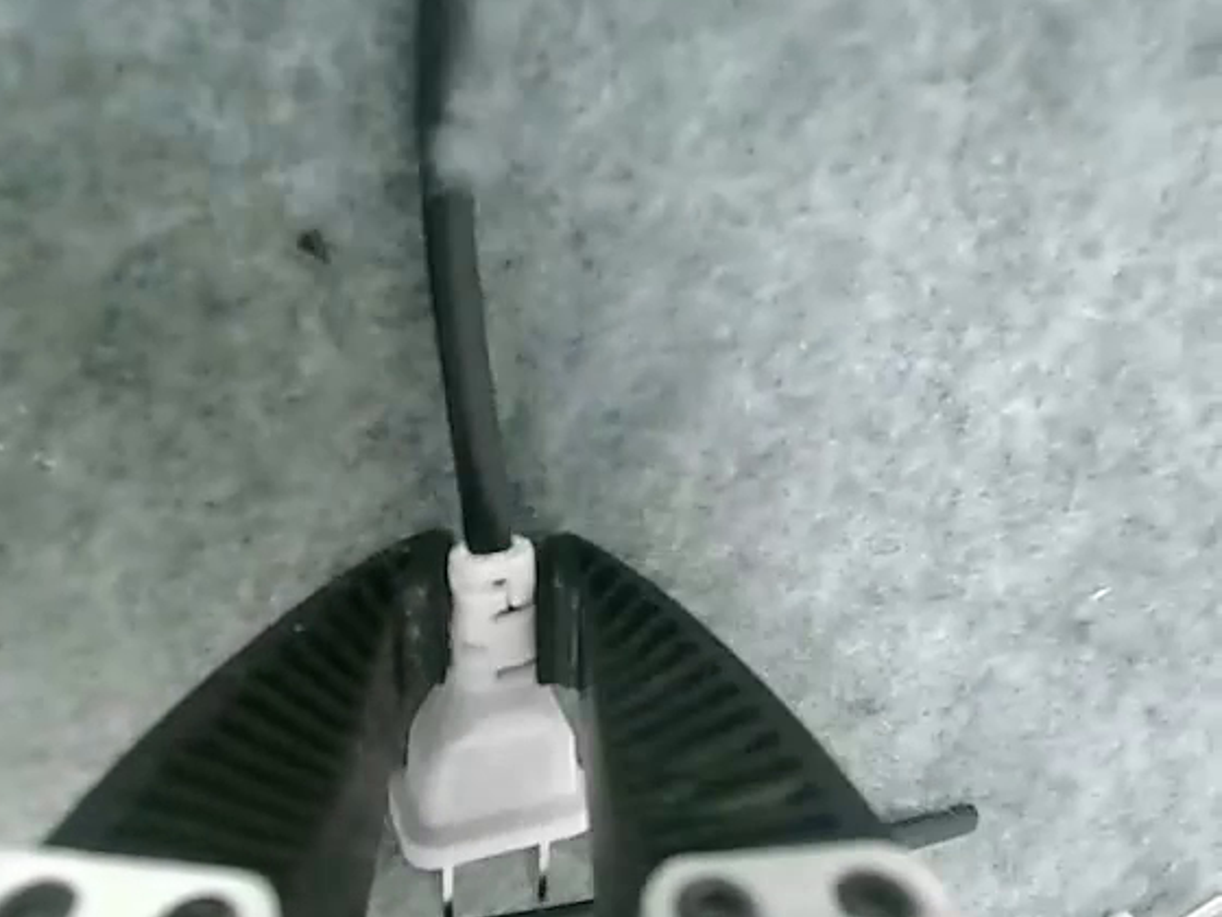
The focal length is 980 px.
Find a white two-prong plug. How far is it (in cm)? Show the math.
Position in the image: (487, 787)
Edges: (408, 743), (562, 709)
Size in pixels = √((562 - 408)² + (743 - 709)²) = 158 px
Actual size ≈ 1.8 cm
Depth = focal length × actual size / size in pixels = 980 × 1.8 / 158 = 11.2 cm
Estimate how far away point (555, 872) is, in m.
0.14
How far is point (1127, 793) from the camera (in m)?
0.17
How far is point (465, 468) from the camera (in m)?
0.11
